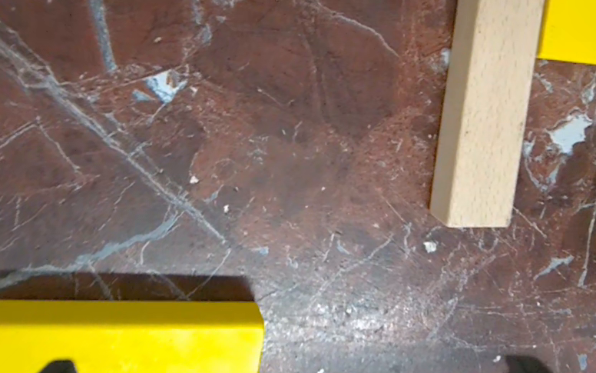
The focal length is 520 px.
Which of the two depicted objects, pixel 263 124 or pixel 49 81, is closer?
pixel 49 81

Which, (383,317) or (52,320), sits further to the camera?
(383,317)

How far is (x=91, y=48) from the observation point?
0.160 meters

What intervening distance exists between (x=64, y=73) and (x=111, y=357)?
86mm

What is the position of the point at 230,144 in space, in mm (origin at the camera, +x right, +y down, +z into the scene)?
(-24, -15, 183)

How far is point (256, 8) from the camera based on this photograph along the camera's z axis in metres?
0.171

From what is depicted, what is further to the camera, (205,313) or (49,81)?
(205,313)

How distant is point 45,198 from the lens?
170mm

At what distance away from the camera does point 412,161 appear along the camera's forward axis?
20.7 centimetres

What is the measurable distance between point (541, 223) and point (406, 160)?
2.95 inches

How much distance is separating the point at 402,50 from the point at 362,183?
50 millimetres

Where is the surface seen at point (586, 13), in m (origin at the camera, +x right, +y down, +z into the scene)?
(0.112, -0.063, 0.194)

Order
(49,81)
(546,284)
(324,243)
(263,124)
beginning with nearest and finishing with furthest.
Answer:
1. (49,81)
2. (263,124)
3. (324,243)
4. (546,284)

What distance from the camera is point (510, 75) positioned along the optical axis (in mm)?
192

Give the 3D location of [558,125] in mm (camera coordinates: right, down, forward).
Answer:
(112, -26, 223)

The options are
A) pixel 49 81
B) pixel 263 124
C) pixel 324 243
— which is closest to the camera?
pixel 49 81

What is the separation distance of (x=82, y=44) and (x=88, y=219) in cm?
5.5

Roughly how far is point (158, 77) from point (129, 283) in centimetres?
6.8

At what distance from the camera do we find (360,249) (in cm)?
21.1

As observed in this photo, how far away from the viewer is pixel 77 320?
17.2cm

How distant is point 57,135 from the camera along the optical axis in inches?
6.50

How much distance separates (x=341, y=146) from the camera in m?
0.196

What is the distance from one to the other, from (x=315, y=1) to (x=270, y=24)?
0.018m
